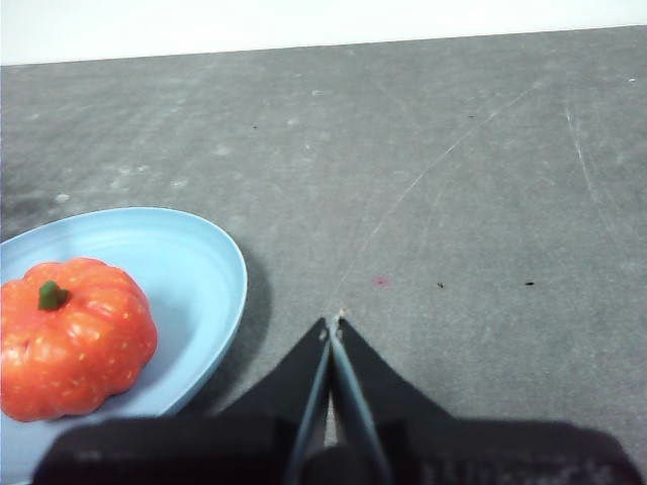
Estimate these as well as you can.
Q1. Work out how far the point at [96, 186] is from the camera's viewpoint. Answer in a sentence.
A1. From where the picture was taken, the point at [96, 186] is about 41.1 cm away.

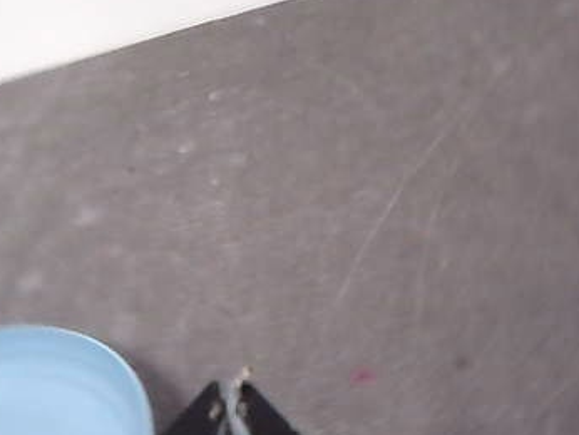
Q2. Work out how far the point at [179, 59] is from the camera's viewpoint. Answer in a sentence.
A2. From where the picture was taken, the point at [179, 59] is about 67.4 cm away.

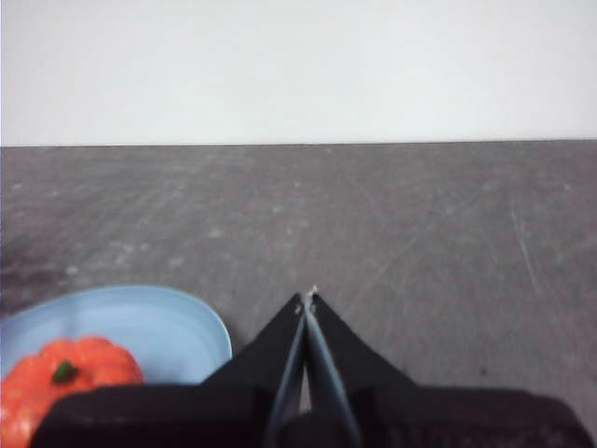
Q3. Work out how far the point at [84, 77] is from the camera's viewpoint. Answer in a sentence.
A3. From where the picture was taken, the point at [84, 77] is about 75.3 cm away.

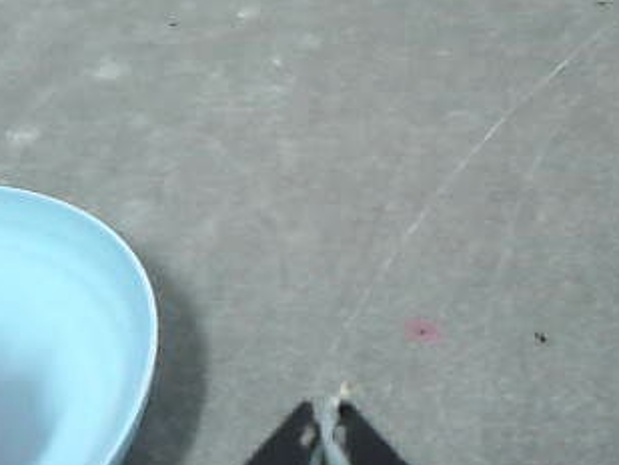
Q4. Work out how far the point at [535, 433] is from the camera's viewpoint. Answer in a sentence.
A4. From where the picture was taken, the point at [535, 433] is about 25.1 cm away.

